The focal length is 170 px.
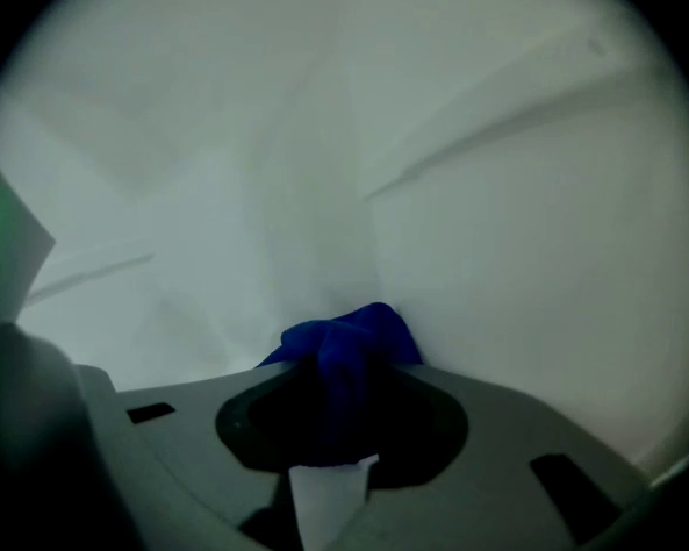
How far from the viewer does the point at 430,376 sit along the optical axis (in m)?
0.068

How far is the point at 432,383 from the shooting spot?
6.2 centimetres

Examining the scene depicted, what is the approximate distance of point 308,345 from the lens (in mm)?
101

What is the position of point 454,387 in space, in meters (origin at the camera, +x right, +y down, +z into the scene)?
(0.044, 0.044, 0.056)

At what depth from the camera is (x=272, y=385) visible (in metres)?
0.062

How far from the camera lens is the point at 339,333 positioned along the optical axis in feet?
0.321

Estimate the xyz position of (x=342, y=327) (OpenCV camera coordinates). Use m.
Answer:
(-0.001, 0.030, 0.101)

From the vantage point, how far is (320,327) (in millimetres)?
104

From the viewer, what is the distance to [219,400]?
44 millimetres

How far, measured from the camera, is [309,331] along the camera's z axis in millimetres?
104

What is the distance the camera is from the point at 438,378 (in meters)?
0.065
